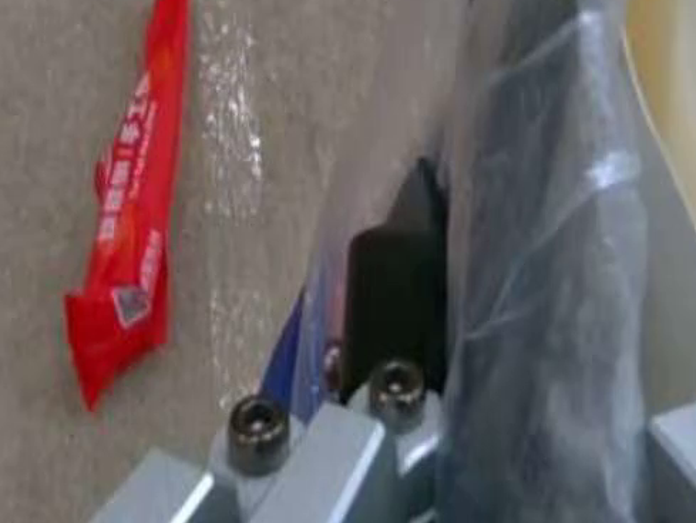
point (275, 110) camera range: 0.528 m
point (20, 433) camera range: 0.412 m
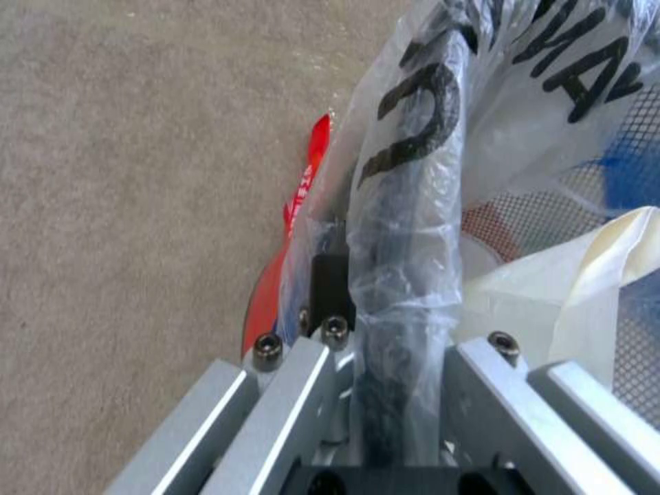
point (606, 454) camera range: 0.066 m
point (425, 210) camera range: 0.094 m
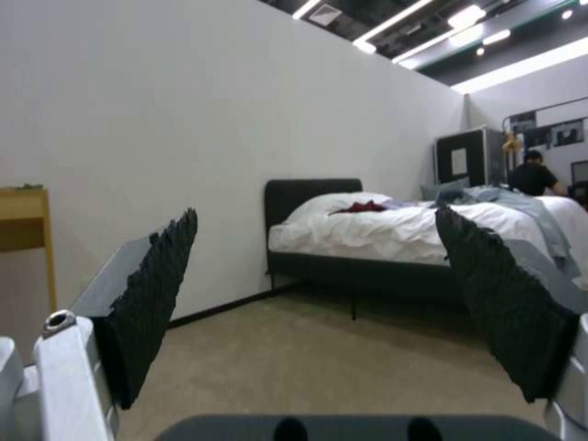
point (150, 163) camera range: 2.173 m
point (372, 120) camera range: 3.899 m
